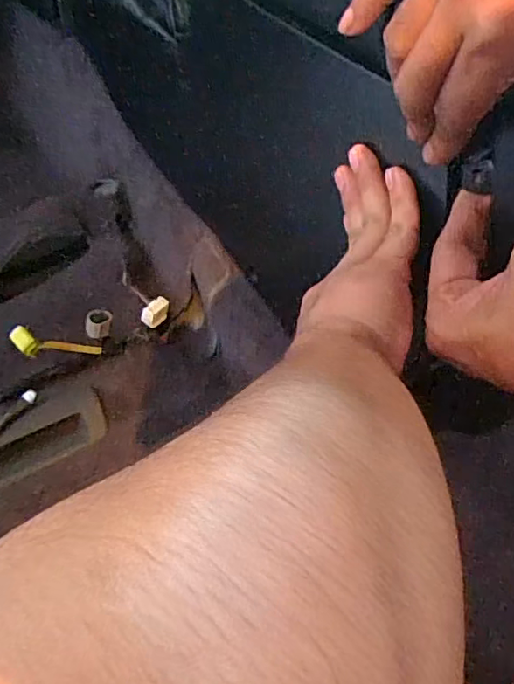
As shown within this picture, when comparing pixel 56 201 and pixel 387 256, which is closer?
pixel 387 256

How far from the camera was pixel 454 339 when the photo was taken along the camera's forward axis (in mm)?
248

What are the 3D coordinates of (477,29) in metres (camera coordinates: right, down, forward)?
(0.077, -0.109, 0.200)

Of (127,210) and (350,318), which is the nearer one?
(350,318)

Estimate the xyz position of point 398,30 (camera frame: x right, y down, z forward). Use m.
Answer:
(0.058, -0.127, 0.235)

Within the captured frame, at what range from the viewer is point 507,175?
27.0 centimetres

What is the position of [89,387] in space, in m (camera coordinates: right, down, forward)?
(-0.174, 0.047, 0.594)

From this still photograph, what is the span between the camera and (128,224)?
2.378ft

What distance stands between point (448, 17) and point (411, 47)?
0.02m

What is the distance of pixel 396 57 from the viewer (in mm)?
240

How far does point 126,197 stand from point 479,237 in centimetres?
55.8

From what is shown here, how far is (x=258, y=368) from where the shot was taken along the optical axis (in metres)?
0.56

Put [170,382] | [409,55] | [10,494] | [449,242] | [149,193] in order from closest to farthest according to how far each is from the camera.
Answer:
1. [409,55]
2. [449,242]
3. [10,494]
4. [170,382]
5. [149,193]

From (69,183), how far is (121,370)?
0.40 meters

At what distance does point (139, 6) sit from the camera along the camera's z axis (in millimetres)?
549

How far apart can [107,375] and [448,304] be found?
1.402 ft

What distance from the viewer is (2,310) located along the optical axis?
67.8 cm

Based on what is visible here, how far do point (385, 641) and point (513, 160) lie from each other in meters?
0.23

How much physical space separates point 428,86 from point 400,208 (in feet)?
0.25

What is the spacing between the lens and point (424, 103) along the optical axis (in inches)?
9.54

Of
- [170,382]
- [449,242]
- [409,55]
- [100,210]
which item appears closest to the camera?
[409,55]

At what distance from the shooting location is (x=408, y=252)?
295 millimetres
